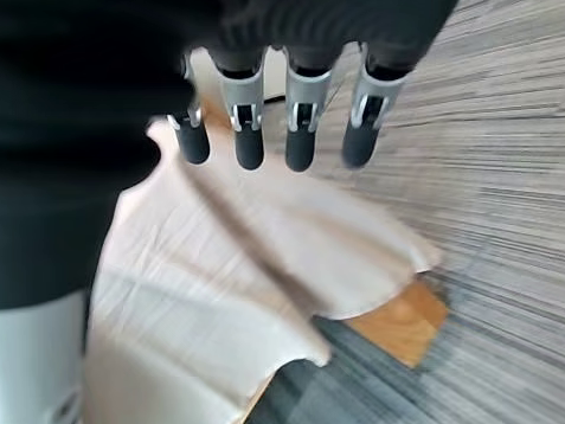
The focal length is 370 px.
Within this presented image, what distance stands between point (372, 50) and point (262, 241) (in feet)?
1.178

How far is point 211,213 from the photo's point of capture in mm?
420

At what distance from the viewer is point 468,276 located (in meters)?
0.633

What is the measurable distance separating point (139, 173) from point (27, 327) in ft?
0.113

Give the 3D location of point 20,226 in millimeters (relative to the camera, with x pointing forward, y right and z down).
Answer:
(57, -42, 2)

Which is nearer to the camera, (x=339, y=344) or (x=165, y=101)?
(x=165, y=101)

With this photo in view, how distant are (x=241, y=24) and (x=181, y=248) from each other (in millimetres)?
360

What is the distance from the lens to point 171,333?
16.57 inches

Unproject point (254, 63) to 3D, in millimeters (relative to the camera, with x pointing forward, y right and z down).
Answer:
(125, -10, -49)

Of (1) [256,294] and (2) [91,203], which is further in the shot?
(1) [256,294]

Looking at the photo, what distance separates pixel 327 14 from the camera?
7.4 centimetres

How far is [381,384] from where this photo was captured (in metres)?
0.630

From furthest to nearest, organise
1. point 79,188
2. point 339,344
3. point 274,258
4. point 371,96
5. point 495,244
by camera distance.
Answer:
point 339,344
point 495,244
point 274,258
point 371,96
point 79,188

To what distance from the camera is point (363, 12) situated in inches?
2.94

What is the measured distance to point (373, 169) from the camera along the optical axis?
0.934 m

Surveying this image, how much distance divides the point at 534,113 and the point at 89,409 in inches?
32.81

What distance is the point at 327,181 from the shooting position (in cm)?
49.5
